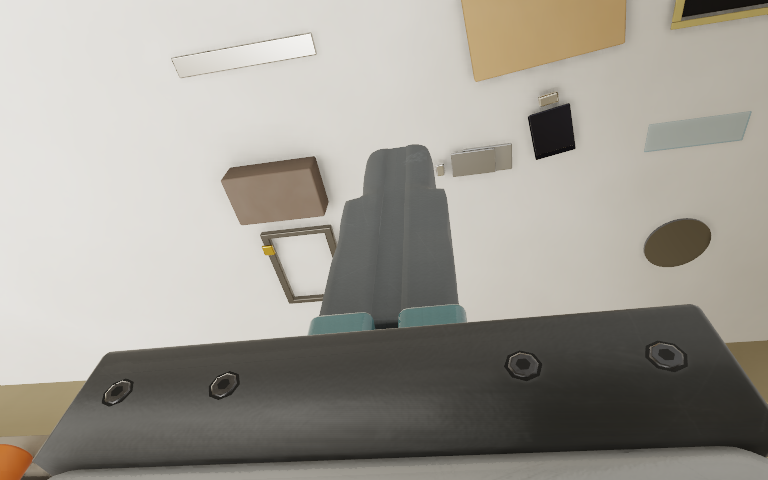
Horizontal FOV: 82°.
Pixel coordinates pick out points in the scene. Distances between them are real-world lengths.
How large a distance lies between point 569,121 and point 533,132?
34 millimetres

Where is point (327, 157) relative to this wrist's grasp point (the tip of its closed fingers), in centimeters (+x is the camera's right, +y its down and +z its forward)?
(-6.8, -6.9, 32.7)

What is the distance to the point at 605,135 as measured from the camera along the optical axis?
0.445 m

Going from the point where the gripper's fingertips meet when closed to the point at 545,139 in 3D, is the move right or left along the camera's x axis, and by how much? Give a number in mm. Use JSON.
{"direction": "right", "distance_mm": 154}

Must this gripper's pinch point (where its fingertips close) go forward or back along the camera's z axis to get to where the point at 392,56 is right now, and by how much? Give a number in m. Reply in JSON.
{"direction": "forward", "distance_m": 0.259}

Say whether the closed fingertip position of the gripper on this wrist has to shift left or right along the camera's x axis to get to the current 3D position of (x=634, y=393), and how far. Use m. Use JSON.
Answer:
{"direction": "right", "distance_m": 0.023}

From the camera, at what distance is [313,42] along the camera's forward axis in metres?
0.406

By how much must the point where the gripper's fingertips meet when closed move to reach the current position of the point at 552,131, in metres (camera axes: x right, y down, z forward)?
(0.159, -0.088, 0.287)

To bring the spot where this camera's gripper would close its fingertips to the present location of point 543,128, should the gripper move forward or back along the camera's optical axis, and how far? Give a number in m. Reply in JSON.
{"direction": "forward", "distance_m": 0.285}

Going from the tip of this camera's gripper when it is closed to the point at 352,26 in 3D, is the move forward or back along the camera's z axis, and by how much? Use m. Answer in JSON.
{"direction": "forward", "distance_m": 0.246}

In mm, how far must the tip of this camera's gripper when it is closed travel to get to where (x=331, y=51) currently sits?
308

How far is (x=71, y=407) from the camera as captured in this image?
6.8 cm

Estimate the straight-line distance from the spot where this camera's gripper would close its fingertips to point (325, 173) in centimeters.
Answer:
35.1

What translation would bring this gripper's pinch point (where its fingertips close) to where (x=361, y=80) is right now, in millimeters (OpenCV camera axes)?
(-28, -133, 275)

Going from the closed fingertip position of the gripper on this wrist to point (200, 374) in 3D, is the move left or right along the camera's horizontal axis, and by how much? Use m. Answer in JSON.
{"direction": "left", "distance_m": 0.035}

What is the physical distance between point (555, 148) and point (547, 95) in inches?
2.37

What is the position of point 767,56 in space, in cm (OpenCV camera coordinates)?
(33.7, -16.1, 39.1)

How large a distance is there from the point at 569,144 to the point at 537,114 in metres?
0.048

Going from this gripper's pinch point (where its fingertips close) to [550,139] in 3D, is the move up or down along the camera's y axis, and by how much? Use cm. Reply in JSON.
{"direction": "up", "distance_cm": 8.1}

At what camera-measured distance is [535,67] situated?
409mm
